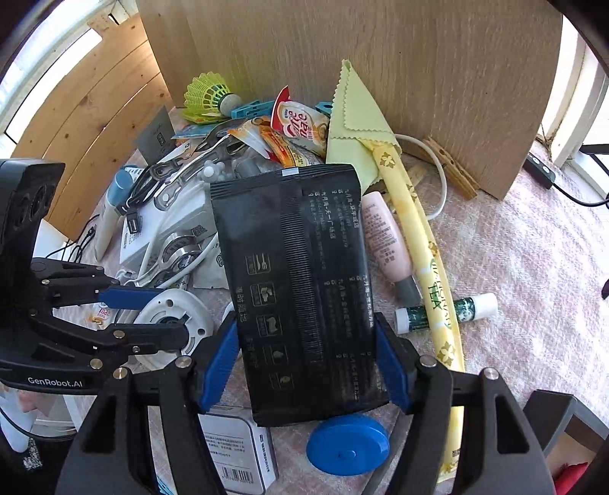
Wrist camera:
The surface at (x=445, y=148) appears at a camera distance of 13.8cm.
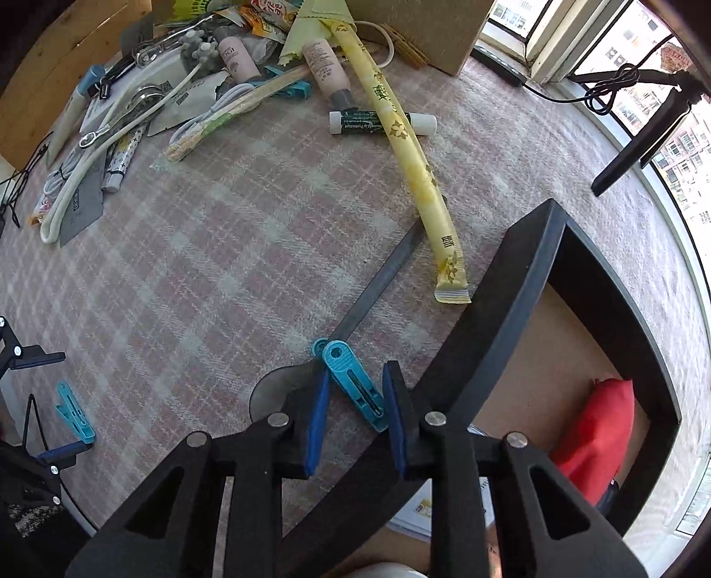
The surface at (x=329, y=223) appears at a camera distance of 14.8cm.
